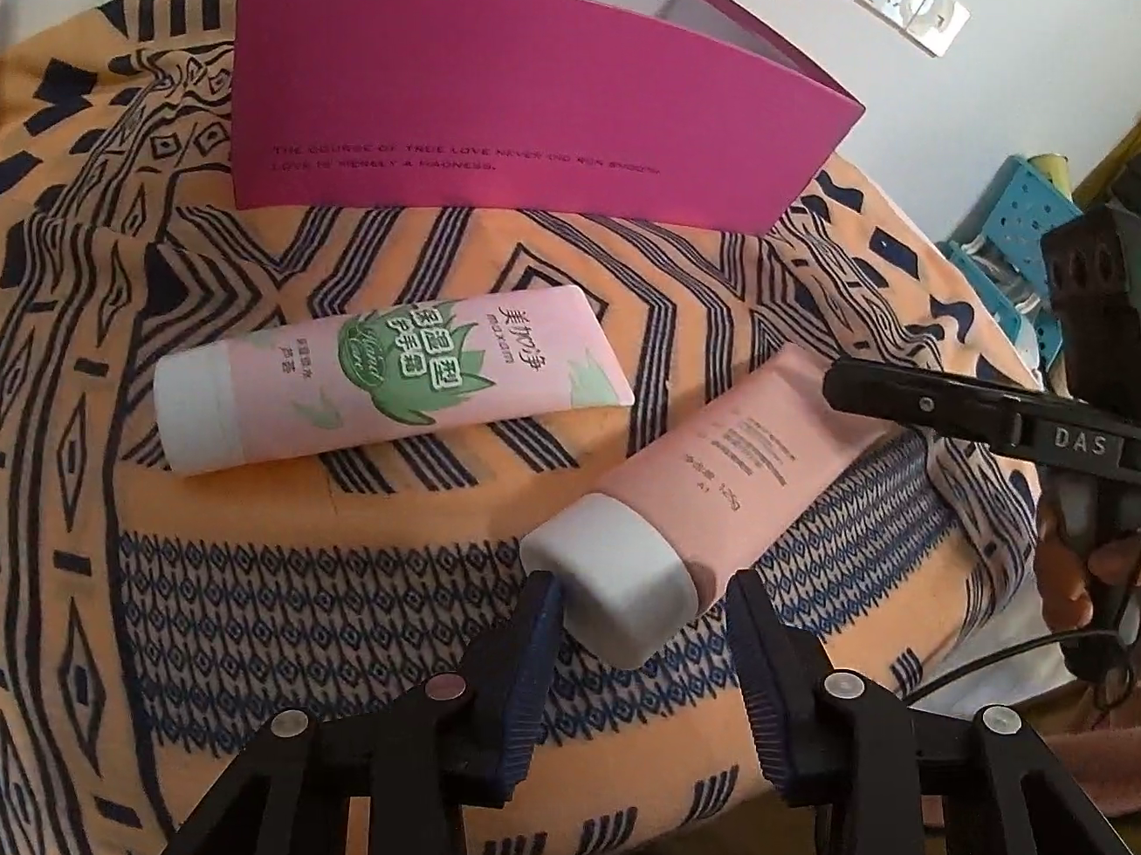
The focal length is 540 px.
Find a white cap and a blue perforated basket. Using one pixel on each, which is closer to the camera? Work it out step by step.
White cap: at (615, 584), depth ≈ 11.5 cm
Blue perforated basket: at (1029, 218), depth ≈ 67.7 cm
Compare the depths: 11.5 < 67.7
Closer to the camera: white cap
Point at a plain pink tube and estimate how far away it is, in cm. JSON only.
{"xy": [715, 462], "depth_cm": 15.1}
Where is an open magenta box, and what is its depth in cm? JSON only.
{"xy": [514, 105], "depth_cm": 17.6}
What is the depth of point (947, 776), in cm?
6.1
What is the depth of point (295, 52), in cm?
11.6
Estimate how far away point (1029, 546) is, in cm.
25.1
